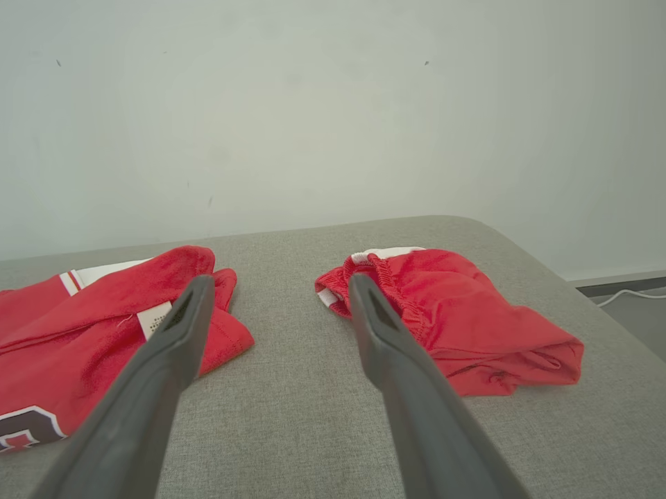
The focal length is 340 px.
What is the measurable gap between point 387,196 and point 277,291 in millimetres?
373

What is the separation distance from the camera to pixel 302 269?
383 mm

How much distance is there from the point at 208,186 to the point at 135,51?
0.227 metres

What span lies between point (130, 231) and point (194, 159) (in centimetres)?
18.9

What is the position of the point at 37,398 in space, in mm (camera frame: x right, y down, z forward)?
(-188, 96, 192)

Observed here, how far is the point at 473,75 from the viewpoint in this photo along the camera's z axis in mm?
576

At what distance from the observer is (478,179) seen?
0.673 meters

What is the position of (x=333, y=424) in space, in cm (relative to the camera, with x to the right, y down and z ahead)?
(0.0, 12.0, 23.4)

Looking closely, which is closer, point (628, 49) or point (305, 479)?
point (305, 479)

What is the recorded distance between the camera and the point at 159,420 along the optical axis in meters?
0.064

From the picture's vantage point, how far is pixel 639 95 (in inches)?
25.62

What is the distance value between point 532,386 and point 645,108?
68.3 centimetres

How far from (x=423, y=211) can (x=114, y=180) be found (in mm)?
565

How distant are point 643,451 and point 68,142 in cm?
74.6

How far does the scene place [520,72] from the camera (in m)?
0.588

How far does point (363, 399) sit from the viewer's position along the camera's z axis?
250mm

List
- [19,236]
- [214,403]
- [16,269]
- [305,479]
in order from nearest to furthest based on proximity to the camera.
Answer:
[305,479] < [214,403] < [16,269] < [19,236]

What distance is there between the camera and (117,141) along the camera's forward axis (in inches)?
20.20

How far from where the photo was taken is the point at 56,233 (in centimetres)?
56.4

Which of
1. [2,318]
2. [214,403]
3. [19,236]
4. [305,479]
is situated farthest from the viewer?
[19,236]

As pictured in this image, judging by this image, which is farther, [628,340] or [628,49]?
[628,49]

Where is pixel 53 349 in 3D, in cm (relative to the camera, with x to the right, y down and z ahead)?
(-19.9, 7.2, 21.8)

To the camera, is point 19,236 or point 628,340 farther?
point 19,236
